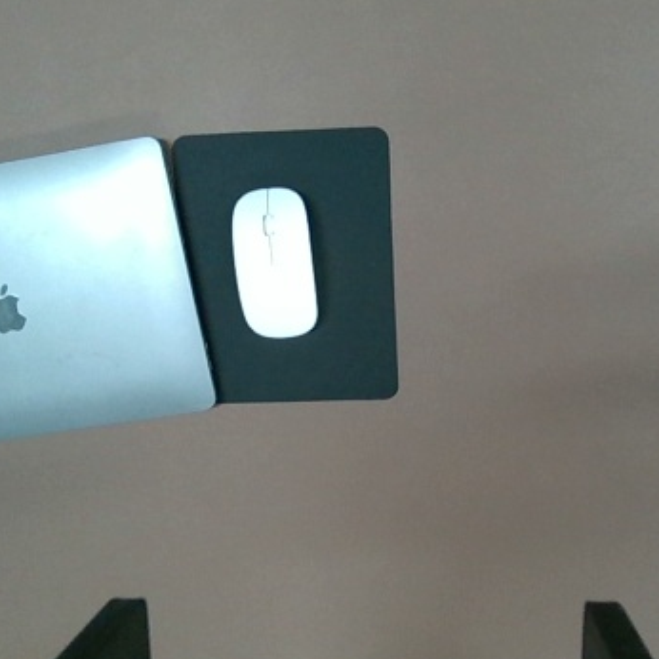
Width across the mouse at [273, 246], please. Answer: 5.9cm
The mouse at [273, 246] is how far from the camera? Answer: 56.1cm
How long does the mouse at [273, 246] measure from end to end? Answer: 11.6cm
